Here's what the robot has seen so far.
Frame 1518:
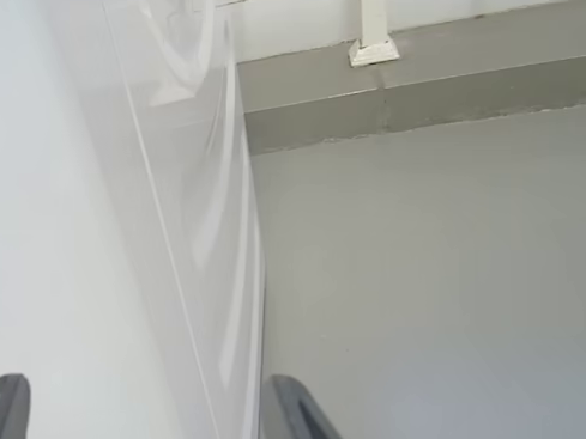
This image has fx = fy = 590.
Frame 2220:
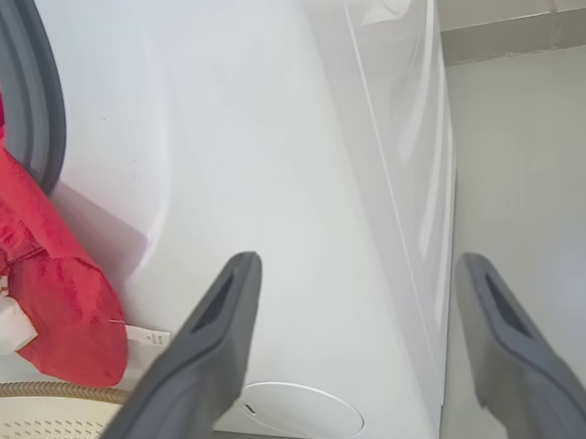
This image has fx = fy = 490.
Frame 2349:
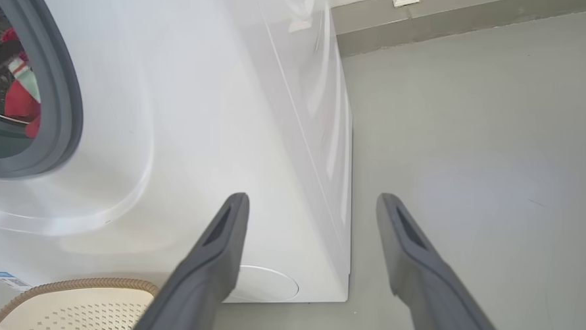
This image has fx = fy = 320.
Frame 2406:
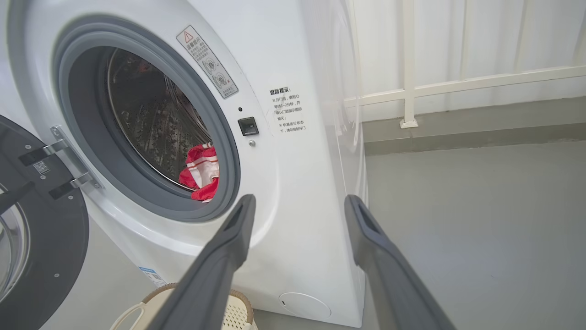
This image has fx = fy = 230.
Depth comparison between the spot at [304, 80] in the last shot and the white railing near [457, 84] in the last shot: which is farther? As for the spot at [304, 80] in the last shot and the white railing near [457, 84] in the last shot, the farther away is the white railing near [457, 84] in the last shot.
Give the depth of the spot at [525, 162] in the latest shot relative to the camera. The depth of the spot at [525, 162] in the latest shot is 26.2 inches.
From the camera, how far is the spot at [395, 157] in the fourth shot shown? From the look of it, the spot at [395, 157] in the fourth shot shown is 33.7 inches from the camera.
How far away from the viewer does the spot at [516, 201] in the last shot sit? Along the camera's viewing axis, the spot at [516, 201] in the last shot is 22.3 inches out.
